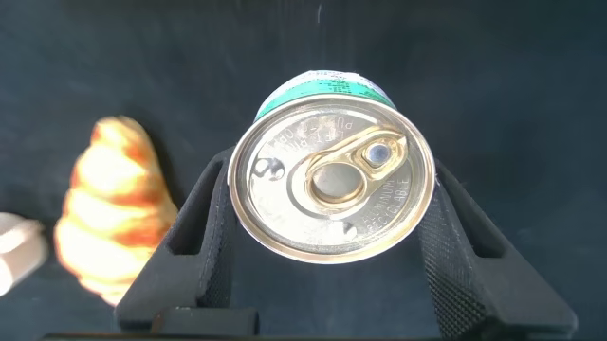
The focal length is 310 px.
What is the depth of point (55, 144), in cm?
21.2
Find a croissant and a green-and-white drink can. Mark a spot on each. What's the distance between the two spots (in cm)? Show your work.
Croissant: at (112, 218), depth ≈ 18.9 cm
Green-and-white drink can: at (332, 186), depth ≈ 11.0 cm
Difference in the image plane ≈ 13.0 cm
Depth difference = 18.9 - 11.0 = 7.9 cm
Straight-line distance = sqrt(difference in the image plane^2 + depth difference^2) = sqrt(13.0^2 + 7.9^2) = 15.2 cm
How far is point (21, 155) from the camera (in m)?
0.217
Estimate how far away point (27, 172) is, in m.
0.222
